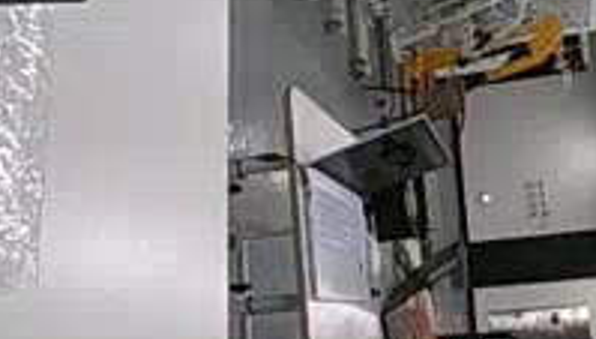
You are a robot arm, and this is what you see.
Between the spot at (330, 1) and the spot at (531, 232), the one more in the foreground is the spot at (330, 1).
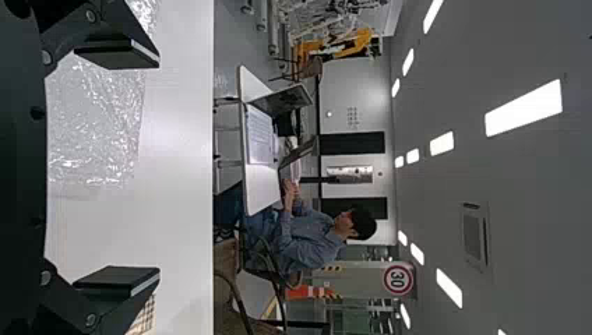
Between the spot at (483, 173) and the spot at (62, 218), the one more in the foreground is the spot at (62, 218).
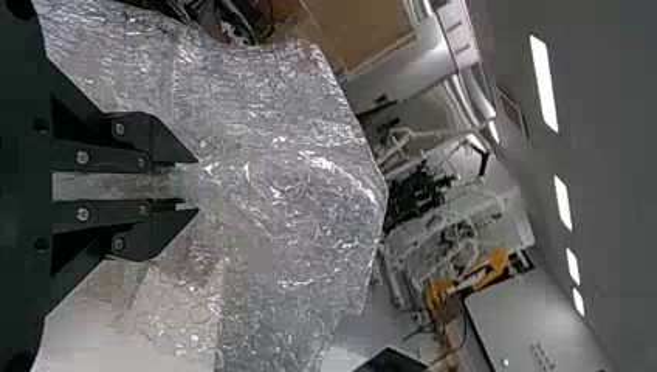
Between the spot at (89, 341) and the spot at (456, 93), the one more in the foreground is the spot at (89, 341).
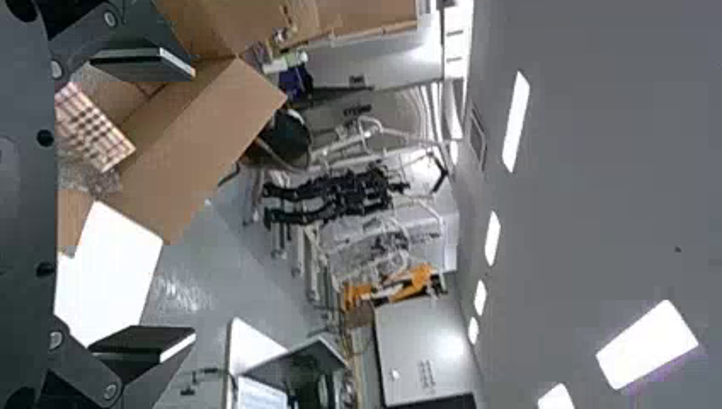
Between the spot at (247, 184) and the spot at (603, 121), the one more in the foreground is the spot at (603, 121).
